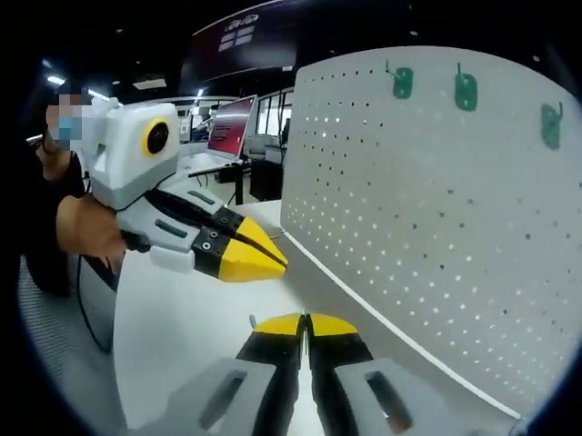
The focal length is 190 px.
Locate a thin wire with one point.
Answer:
(252, 320)

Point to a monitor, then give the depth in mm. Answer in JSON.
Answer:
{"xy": [232, 127], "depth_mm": 636}

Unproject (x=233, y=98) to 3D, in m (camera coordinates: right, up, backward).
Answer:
(-2.155, 3.868, -4.767)

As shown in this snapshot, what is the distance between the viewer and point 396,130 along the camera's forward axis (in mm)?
187

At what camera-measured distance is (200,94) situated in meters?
4.370

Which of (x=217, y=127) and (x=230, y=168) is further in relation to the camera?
(x=217, y=127)

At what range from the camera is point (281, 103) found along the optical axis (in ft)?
15.359

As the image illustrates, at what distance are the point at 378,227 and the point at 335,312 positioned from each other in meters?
0.138

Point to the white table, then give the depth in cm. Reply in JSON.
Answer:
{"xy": [182, 318], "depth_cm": 20.4}

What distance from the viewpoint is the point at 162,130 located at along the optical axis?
92 millimetres

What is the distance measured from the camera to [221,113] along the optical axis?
71.4 centimetres

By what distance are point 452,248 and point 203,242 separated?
226 mm

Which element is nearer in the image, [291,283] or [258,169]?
[291,283]

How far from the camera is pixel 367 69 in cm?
18.8

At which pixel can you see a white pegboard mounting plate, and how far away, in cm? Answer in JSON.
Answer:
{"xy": [436, 200], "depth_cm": 16.5}

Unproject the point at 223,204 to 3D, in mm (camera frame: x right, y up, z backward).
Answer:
(-66, 15, -149)

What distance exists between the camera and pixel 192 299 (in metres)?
0.239

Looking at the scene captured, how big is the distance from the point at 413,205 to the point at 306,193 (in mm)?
202

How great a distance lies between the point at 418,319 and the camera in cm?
19.4

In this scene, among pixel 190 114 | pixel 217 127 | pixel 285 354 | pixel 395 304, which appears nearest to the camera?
pixel 285 354

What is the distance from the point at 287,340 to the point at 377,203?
20.4 centimetres
